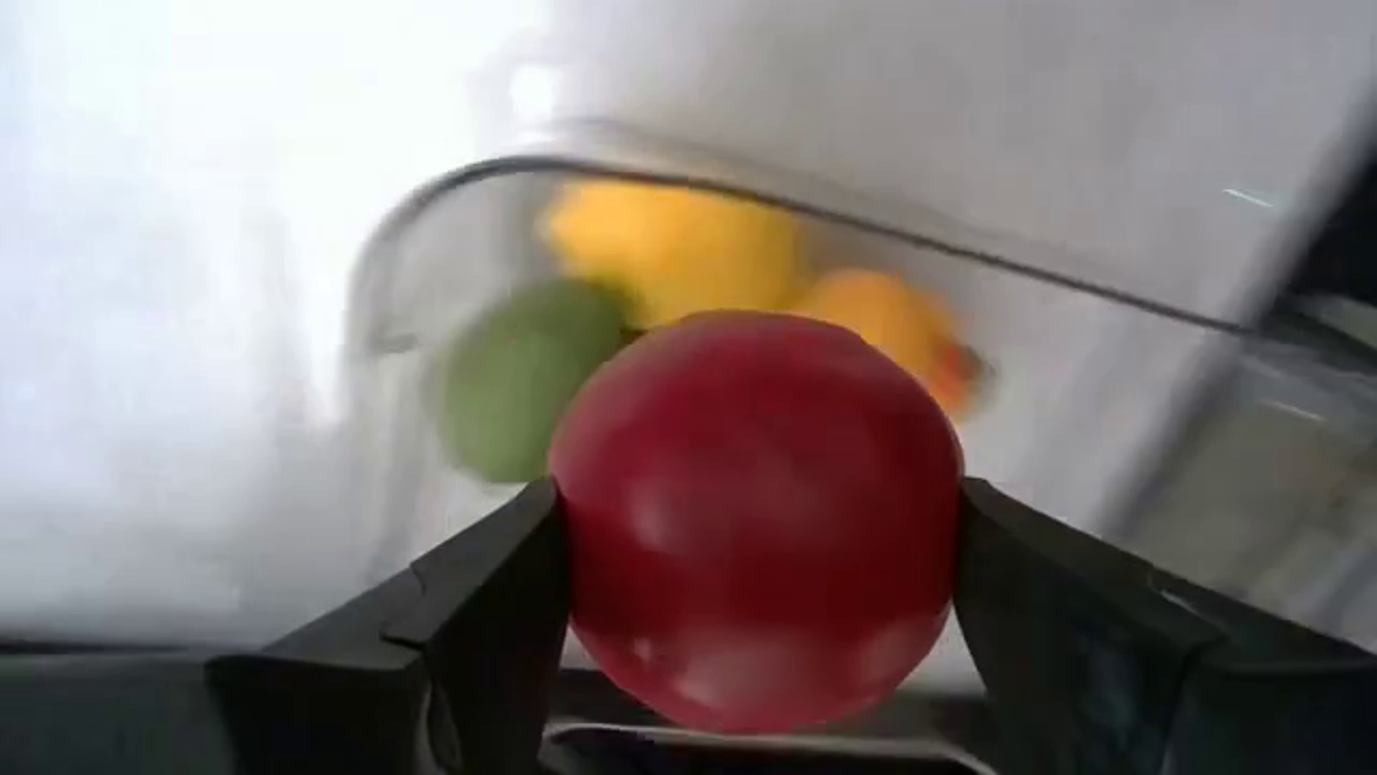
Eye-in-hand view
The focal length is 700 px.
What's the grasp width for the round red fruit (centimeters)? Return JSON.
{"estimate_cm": 5.3}
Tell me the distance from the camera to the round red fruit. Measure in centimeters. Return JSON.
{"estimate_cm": 8.6}
